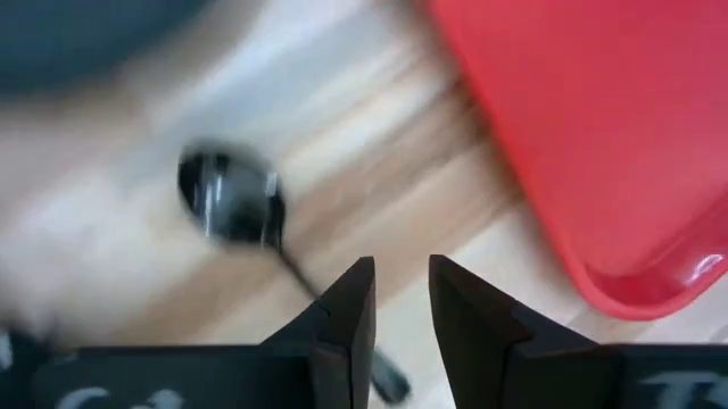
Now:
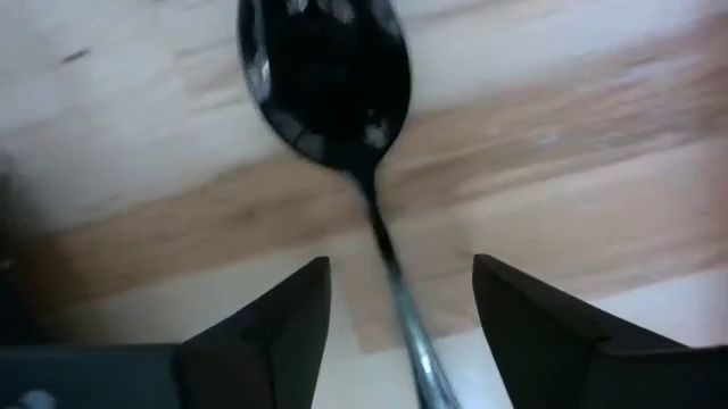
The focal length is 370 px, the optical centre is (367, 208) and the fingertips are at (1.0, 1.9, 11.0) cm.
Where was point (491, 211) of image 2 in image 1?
[352, 242]
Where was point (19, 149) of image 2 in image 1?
[60, 304]
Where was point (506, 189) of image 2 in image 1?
[356, 226]
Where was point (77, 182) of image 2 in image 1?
[102, 309]
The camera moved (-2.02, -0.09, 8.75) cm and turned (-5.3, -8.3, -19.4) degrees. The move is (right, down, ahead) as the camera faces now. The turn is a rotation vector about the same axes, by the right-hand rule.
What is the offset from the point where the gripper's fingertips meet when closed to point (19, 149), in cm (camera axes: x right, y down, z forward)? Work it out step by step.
Match in image 1: (60, 304)
Lens distortion: small
With the camera's turn undone = (60, 304) rotated by (5.3, 8.3, 19.4) degrees = (135, 174)
Parallax in x = 135 - 19 = 116 px
Pixels from centre = 135 - 367 = -232 px
Depth = (focal length * move right - pixels from centre * move ahead) / parallax = (370 * (-2.02) - (-232) * 8.75) / 116 = (-747.4 - (-2030)) / 116 = 1282.6 / 116 = 11.1 cm
Right of the camera ≈ -10.6 cm
Down from the camera ≈ -1.8 cm
From the fingertips = (right, down, depth) - fingertips = (-10.6, -1.8, 11.1) - (1.0, 1.9, 11.0) = (-11.6, -3.7, 0.1) cm
Between the fingers? no
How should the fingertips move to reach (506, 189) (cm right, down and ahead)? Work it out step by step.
Match in image 1: (356, 226)
Lens distortion: small
With the camera's turn undone = (356, 226) rotated by (5.3, 8.3, 19.4) degrees = (409, 197)
Parallax in x = 409 - 506 = -97 px
Pixels from centre = 409 - 367 = 42 px
Depth = (focal length * move right - pixels from centre * move ahead) / parallax = (370 * (-2.02) - 42 * 8.75) / (-97) = (-747.4 - 367.5) / (-97) = -1114.9 / (-97) = 11.5 cm
Right of the camera = (x - centre x) * depth / focal length = (506 - 367) * 11.5 / 370 = 4.3 cm
Down from the camera = (y - centre y) * depth / focal length = (189 - 208) * 11.5 / 370 = -0.6 cm
From the fingertips = (right, down, depth) - fingertips = (4.3, -0.6, 11.5) - (1.0, 1.9, 11.0) = (3.3, -2.5, 0.5) cm
Between the fingers? no
